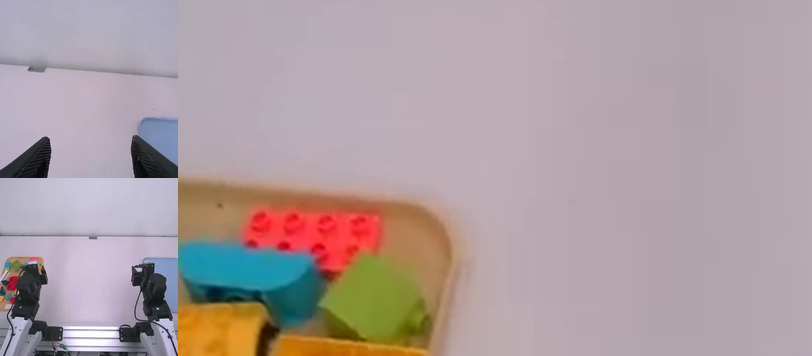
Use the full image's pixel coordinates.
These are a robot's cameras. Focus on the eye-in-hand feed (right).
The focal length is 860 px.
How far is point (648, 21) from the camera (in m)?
0.51
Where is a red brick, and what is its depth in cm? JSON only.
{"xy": [313, 238], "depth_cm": 39.9}
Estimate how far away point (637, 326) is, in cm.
36.7
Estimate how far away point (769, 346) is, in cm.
35.6
